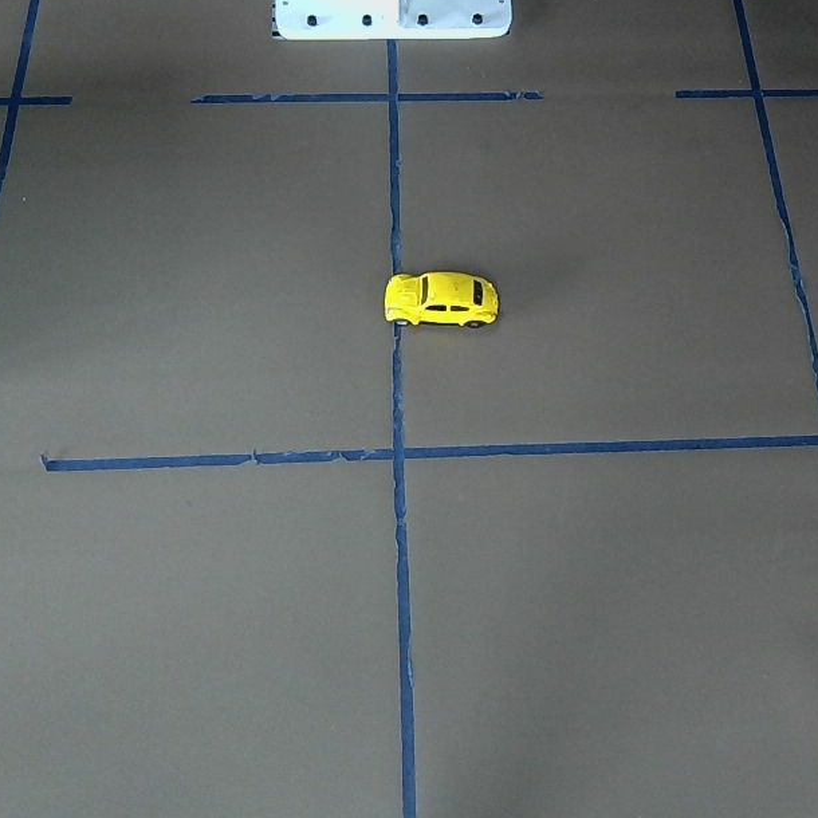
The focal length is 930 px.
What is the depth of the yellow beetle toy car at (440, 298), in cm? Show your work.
Actual span: about 10.9 cm
Endpoints: (382, 298), (498, 298)
Span in the image = 498 - 382 = 116 px
Depth = focal length * actual span / span in the image = 930 * 10.9 / 116 = 87.4 cm
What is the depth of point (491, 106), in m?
0.999
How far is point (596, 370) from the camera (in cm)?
87.8
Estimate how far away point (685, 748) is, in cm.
74.7
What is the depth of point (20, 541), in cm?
78.5
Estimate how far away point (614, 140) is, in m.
0.981
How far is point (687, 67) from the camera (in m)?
1.025
